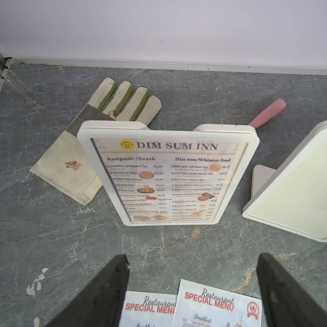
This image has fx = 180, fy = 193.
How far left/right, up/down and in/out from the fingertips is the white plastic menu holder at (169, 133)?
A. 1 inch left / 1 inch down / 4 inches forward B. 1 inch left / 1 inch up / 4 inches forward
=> B. 1 inch left / 1 inch up / 4 inches forward
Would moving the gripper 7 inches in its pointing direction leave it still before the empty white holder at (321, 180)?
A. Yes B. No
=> B. No
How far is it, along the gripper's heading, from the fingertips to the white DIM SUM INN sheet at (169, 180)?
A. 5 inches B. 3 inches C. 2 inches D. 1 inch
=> A. 5 inches
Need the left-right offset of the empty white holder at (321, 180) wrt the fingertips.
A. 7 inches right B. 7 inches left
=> A. 7 inches right
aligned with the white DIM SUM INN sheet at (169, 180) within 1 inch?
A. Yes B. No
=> B. No
